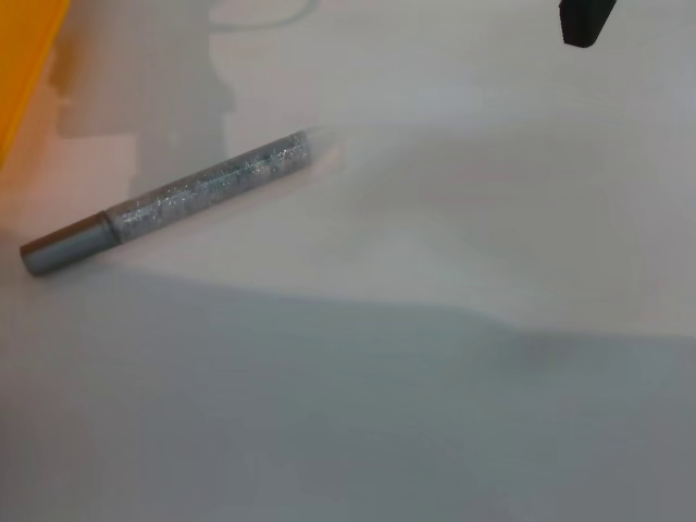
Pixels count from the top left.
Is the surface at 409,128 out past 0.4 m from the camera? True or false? false
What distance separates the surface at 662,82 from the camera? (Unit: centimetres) ~28.0 cm
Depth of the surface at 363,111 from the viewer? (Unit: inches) ~10.9 in
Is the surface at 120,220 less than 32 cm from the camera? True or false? true
